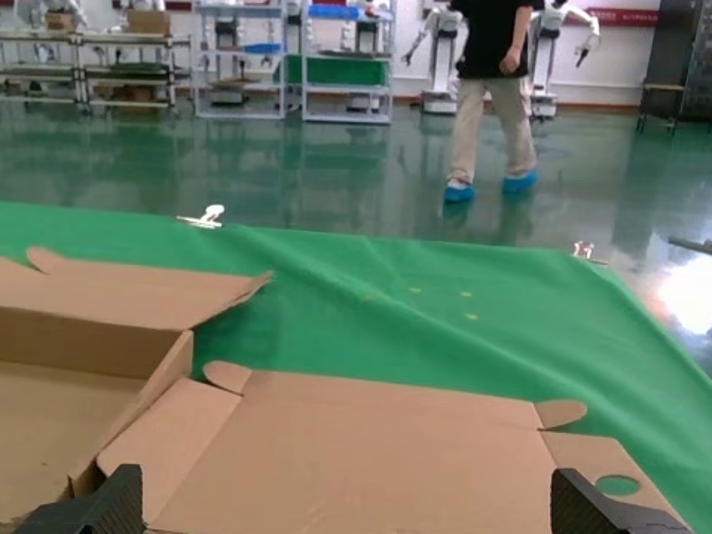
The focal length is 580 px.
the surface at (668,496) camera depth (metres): 0.41
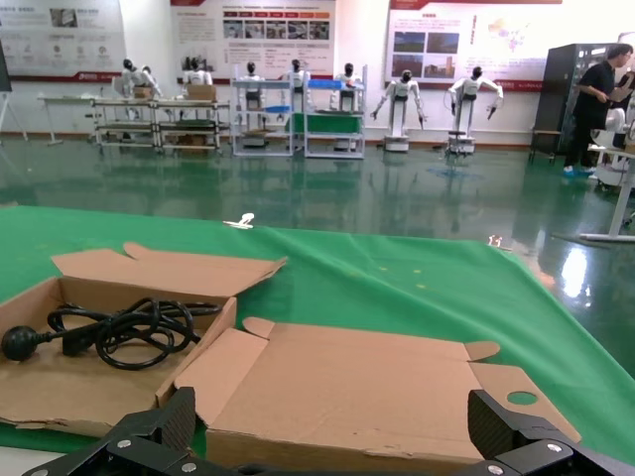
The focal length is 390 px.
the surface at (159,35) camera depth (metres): 5.61
